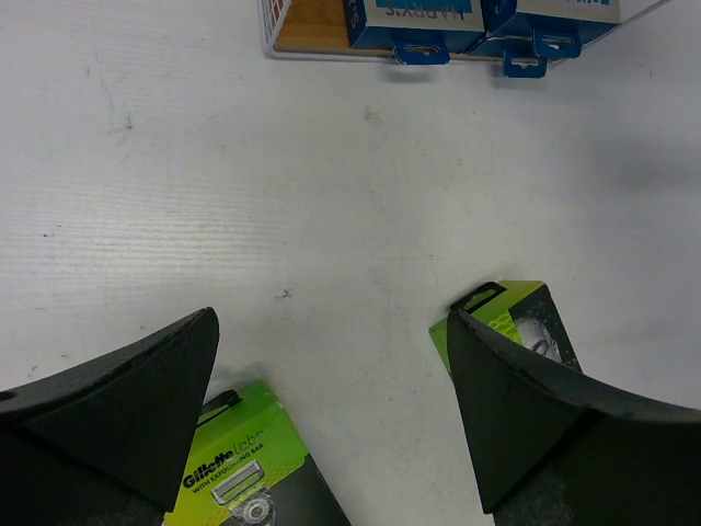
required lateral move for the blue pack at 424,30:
right
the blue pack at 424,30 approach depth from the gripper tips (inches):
11.0
